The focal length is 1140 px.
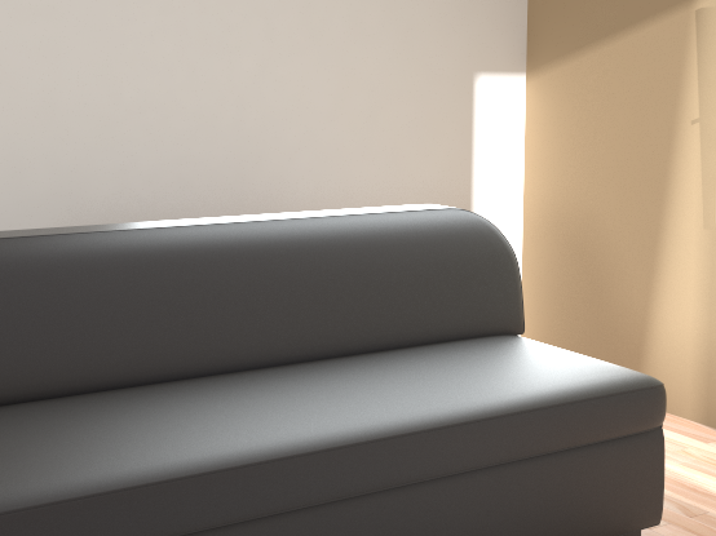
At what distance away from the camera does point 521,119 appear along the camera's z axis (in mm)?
4951

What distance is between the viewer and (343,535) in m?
2.64

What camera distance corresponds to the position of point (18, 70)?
3648 mm

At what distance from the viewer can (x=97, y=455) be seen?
2.39 m

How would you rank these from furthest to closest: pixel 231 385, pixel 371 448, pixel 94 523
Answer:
pixel 231 385
pixel 371 448
pixel 94 523

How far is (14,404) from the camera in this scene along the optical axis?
2708mm

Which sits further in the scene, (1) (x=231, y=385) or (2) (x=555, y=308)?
(2) (x=555, y=308)

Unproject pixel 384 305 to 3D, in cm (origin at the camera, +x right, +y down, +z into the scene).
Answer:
(7, 11, 335)

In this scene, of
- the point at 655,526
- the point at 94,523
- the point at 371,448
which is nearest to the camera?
the point at 94,523

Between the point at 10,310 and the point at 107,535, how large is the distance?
2.41 ft

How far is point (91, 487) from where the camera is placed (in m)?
2.26

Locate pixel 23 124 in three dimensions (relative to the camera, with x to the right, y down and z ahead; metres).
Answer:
(-1.11, -0.47, 3.69)

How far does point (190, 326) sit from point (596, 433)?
108 centimetres

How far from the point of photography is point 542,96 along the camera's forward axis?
191 inches

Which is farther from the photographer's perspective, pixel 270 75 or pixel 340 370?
pixel 270 75

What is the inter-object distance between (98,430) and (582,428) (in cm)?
122

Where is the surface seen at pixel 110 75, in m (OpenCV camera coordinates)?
(-0.85, -0.66, 3.84)

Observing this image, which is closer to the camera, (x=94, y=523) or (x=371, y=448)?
(x=94, y=523)

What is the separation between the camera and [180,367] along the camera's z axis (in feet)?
9.70

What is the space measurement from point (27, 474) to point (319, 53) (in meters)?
2.43

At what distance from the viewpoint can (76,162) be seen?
382 cm

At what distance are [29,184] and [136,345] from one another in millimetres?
1096

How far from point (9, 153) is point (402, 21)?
1.69m
